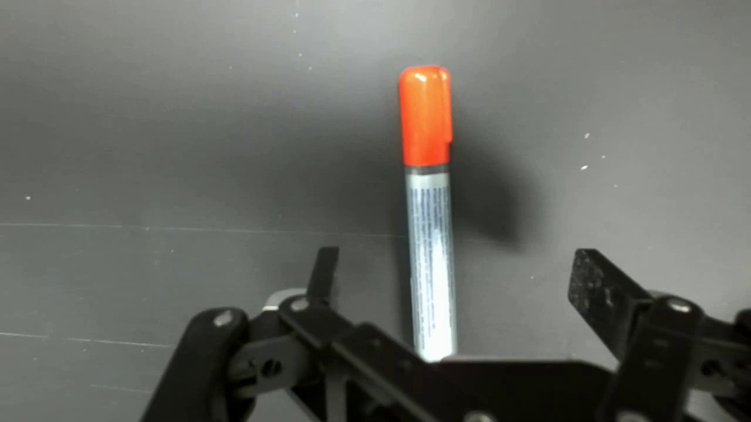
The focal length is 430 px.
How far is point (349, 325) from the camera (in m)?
0.105
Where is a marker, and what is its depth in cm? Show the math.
Position in the image: (430, 234)
Edge pixels: (407, 214), (451, 212)
Size in pixels = √((451 - 407)² + (214 - 212)²) = 44 px
Actual size ≈ 1.8 cm
Depth = focal length × actual size / size in pixels = 430 × 1.8 / 44 = 17.6 cm
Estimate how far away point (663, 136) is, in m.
0.179
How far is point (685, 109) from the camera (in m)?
0.176
